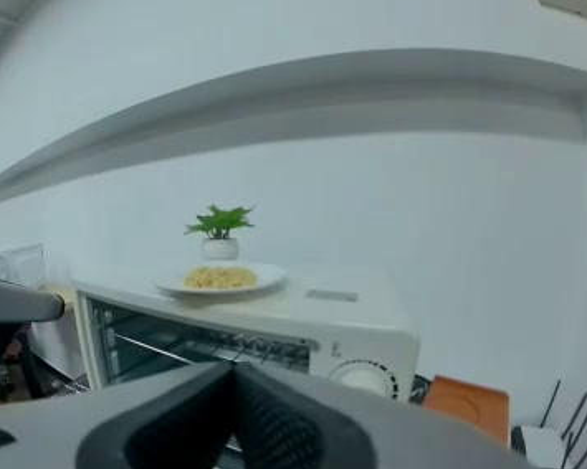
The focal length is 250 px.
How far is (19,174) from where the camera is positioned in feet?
3.523

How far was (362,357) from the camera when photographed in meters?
0.169

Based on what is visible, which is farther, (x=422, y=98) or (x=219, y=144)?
(x=219, y=144)

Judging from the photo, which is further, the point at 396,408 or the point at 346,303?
the point at 346,303

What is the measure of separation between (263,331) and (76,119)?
3.803 feet

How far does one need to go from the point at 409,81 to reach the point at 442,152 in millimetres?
226

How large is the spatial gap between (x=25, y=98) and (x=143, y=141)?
1.084 metres

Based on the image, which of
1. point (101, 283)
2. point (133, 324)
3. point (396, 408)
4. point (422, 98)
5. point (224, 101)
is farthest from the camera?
point (224, 101)

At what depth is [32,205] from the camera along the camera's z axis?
1.059 m

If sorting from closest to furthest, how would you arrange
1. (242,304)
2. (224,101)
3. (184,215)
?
(242,304) < (224,101) < (184,215)

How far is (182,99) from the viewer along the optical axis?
69.6cm

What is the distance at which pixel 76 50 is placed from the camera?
73.3 cm

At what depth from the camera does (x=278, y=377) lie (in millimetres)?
92

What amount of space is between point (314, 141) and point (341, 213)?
0.227 metres

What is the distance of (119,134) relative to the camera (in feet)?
2.858

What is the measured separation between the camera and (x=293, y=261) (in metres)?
0.749

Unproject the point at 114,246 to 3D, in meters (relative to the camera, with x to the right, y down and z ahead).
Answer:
(-0.764, 0.053, 0.897)

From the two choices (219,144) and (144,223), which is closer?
(219,144)

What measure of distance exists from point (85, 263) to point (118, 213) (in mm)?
365

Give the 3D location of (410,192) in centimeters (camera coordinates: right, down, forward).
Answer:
(32.7, -11.5, 68.0)

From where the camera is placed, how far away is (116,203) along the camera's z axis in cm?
88.6

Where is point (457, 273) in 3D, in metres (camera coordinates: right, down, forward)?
(0.462, 0.105, 0.662)

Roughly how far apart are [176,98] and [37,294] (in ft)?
2.479
